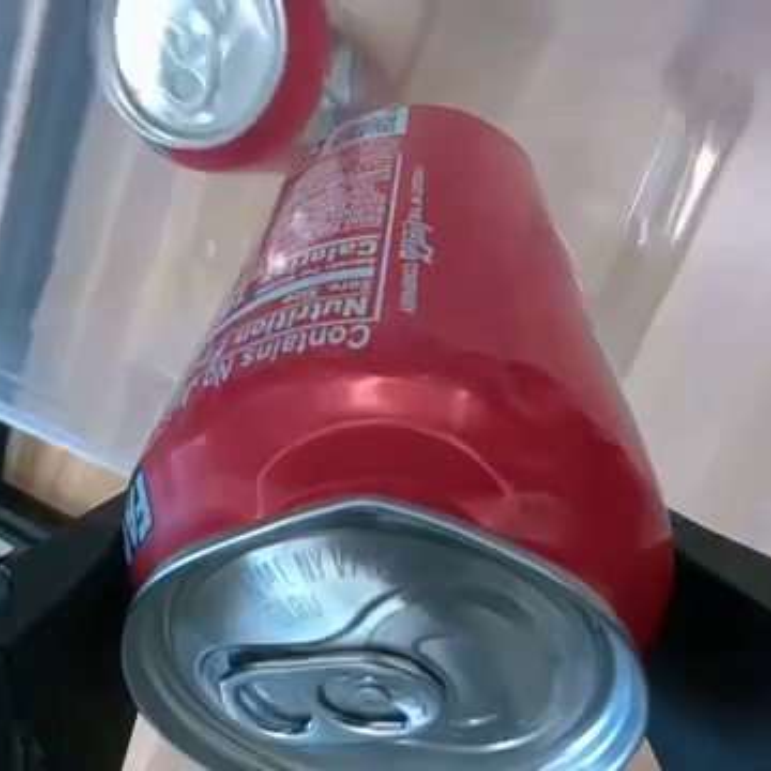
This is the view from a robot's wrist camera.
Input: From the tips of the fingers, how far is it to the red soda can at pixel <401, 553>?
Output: 1.7in
